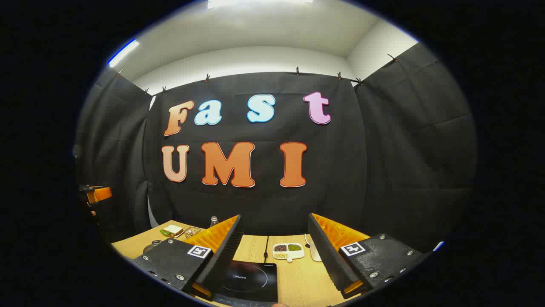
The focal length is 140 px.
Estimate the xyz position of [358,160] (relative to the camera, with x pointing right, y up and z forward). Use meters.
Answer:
(0.582, -0.030, 0.799)

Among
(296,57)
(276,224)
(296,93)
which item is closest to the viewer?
(276,224)

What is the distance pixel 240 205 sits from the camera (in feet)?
2.578

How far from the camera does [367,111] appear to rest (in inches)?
31.03

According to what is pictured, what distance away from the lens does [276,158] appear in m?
0.814

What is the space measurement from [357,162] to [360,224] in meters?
0.523

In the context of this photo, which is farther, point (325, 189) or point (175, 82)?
point (175, 82)

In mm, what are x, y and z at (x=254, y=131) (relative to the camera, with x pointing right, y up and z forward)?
(-113, 180, 830)

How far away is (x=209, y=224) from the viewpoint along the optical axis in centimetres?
77.2

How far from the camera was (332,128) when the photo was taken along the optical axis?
2.727 ft

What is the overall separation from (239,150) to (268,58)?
1.070 meters

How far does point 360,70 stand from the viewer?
0.882 m

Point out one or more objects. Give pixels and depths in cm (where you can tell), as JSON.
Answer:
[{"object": "tray", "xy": [288, 251], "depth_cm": 51.0}, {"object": "induction cooktop", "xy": [248, 281]}]

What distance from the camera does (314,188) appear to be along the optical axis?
0.794 meters

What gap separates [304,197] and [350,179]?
1.118 ft

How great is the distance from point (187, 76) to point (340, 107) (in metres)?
1.431

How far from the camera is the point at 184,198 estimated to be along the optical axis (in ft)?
2.558

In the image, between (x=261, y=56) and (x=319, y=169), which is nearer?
(x=319, y=169)
